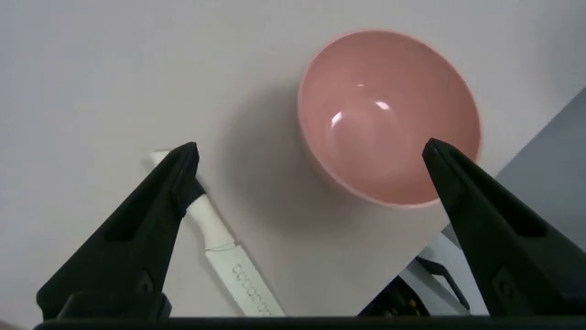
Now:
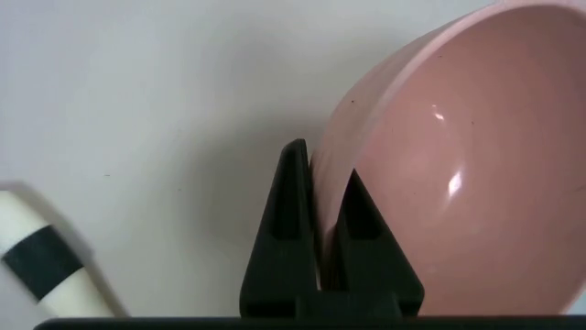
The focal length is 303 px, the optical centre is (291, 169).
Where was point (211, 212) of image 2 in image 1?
[280, 172]
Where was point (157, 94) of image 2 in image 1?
[245, 102]
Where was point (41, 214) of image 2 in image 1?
hidden
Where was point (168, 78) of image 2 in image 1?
[251, 92]
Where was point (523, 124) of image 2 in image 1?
[474, 100]
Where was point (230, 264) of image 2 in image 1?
[292, 205]
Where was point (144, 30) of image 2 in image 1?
[236, 65]
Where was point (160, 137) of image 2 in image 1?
[247, 127]
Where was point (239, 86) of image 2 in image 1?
[294, 96]
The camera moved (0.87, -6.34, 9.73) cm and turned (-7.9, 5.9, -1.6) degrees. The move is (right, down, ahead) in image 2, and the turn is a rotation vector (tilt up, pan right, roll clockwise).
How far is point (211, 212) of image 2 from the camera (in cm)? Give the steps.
Same point in image 1: (280, 172)
Lens distortion: small
Corrected for the turn = (280, 172) rotated by (7.9, -5.9, 1.6) degrees = (249, 129)
Parallax in y = 129 − 212 = -83 px
Pixels from centre = 129 − 169 = -40 px
Depth = (focal length × move down − pixels from centre × move ahead) ÷ parallax = (303 × (-6.34) − (-40) × 9.73) ÷ (-83) = (-1921.02 − (-389.2)) ÷ (-83) = -1531.82 ÷ (-83) = 18.5 cm
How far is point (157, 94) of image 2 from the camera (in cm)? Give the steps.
Same point in image 1: (245, 102)
Lens distortion: small
Corrected for the turn = (245, 102) rotated by (7.9, -5.9, 1.6) degrees = (212, 53)
Parallax in x = 212 − 157 = 55 px
Pixels from centre = 212 − 291 = -79 px
Depth = (focal length × move right − pixels from centre × move ahead) ÷ parallax = (303 × 0.87 − (-79) × 9.73) ÷ 55 = (263.61 − (-768.67)) ÷ 55 = 1032.28 ÷ 55 = 18.8 cm
